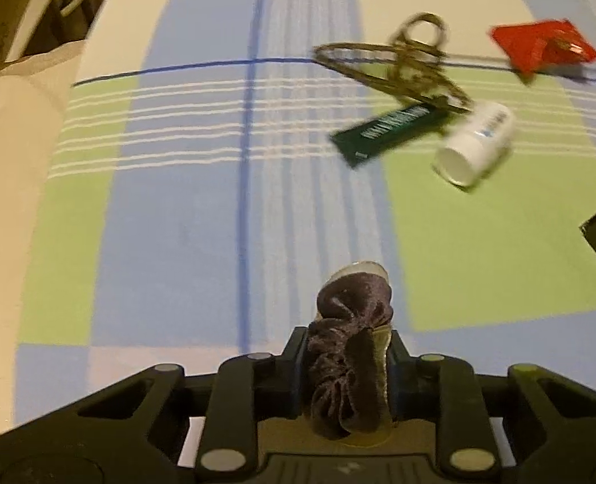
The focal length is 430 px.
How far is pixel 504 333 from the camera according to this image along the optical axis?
174 millimetres

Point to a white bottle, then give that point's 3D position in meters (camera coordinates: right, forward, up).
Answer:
[474, 143], at (0.085, 0.191, 0.048)

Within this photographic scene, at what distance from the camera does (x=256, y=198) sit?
0.209 m

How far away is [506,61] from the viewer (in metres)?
0.250

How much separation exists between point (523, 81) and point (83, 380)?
311 millimetres

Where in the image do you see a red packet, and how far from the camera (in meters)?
(542,43), 0.226 meters

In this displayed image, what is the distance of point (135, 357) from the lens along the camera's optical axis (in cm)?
17.6

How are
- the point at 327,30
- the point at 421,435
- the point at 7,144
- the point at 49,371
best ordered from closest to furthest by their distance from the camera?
the point at 421,435
the point at 49,371
the point at 327,30
the point at 7,144

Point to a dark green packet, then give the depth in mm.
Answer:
(390, 132), 214 mm

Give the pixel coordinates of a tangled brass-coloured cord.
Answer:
(403, 55)

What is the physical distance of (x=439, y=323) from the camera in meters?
0.178

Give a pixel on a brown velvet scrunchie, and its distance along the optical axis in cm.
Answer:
(350, 305), 14.3 cm

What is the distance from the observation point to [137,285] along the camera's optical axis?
191mm

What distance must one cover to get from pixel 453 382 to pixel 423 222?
124 mm

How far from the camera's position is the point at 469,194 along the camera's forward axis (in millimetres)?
206

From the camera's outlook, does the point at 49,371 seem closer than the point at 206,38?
Yes

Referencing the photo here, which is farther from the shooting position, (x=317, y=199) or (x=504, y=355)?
(x=317, y=199)

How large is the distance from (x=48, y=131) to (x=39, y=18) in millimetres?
544

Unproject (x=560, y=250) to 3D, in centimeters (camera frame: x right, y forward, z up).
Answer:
(13.4, 19.0, -0.5)

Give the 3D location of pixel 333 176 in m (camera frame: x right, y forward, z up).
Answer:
(0.017, 0.213, 0.033)

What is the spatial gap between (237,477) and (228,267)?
13.8 cm

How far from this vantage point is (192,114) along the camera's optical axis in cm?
23.3
